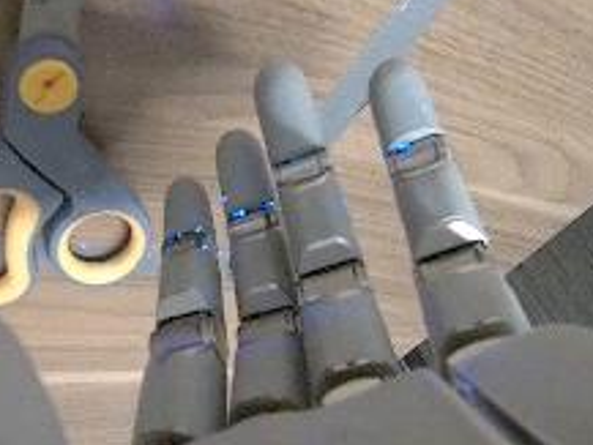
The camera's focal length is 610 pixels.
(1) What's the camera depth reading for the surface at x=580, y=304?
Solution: approximately 155.1 centimetres
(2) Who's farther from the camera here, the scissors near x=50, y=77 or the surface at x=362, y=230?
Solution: the surface at x=362, y=230
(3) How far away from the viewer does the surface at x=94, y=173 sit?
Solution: approximately 19.1 centimetres
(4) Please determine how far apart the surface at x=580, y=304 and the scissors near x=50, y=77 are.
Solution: approximately 157.0 centimetres
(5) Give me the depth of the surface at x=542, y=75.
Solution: approximately 27.4 centimetres
